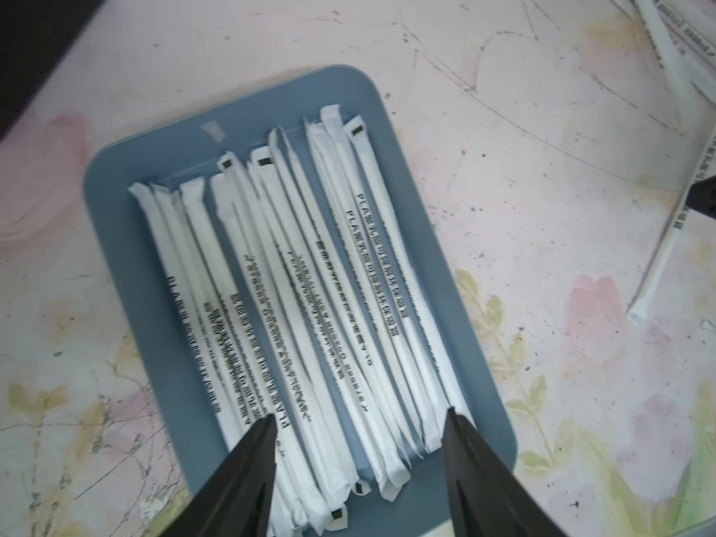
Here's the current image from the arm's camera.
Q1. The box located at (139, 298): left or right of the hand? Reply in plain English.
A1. That's left.

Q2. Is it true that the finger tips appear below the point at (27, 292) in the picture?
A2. Yes.

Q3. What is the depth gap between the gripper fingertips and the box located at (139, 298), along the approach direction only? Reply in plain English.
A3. Roughly 8cm ahead of the tips.

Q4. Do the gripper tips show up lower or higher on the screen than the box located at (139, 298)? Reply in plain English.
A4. The gripper tips are lower in the camera image.

